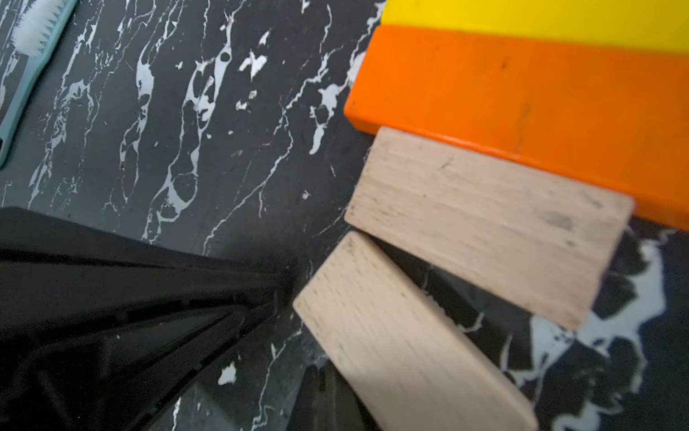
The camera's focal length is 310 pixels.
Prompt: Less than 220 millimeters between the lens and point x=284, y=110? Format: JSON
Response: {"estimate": true}

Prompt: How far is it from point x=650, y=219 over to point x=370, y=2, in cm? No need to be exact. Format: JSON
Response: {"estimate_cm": 11}

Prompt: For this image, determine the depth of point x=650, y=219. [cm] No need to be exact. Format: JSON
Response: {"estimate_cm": 7}

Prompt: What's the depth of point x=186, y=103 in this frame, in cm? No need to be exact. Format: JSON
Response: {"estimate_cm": 15}

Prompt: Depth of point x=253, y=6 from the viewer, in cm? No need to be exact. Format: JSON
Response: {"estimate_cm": 14}

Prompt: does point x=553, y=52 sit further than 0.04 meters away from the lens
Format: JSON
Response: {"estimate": true}

